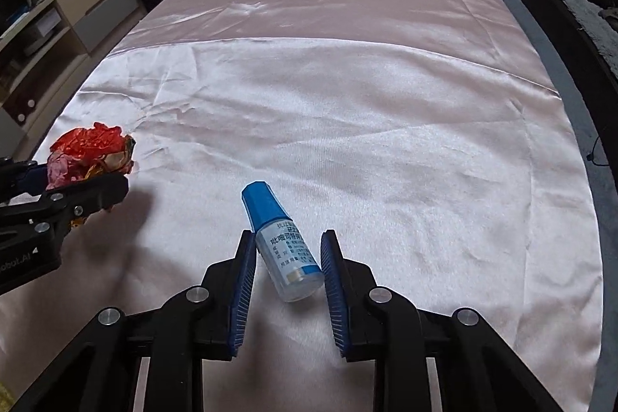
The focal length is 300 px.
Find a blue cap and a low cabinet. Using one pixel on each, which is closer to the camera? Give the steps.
Blue cap: pixel (264, 205), depth ~ 13.0 cm
Low cabinet: pixel (61, 16), depth ~ 94.7 cm
Compare the depths: 13.0 < 94.7
Closer: blue cap
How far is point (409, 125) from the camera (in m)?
0.178
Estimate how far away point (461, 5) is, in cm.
25.7
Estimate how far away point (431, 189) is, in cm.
15.2
